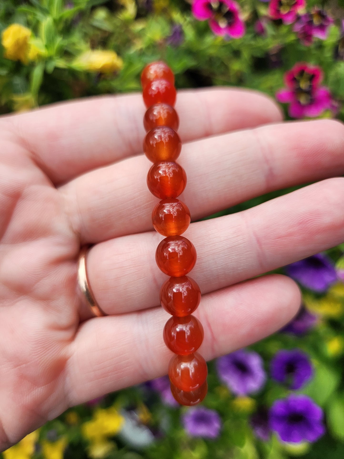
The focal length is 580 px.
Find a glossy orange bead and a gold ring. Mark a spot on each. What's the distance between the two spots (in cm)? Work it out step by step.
Glossy orange bead: pixel (180, 295), depth ≈ 11.3 cm
Gold ring: pixel (87, 283), depth ≈ 12.6 cm
Gap in the image plane ≈ 2.0 cm
Depth gap = 12.6 - 11.3 = 1.3 cm
Straight-line distance = √(gap in the image plane² + depth gap²) = √(2.0² + 1.3²) = 2.4 cm
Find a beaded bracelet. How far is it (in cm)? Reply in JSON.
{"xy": [174, 243], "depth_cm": 11.5}
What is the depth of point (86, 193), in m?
0.129
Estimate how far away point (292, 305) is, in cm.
12.3
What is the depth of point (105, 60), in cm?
13.5
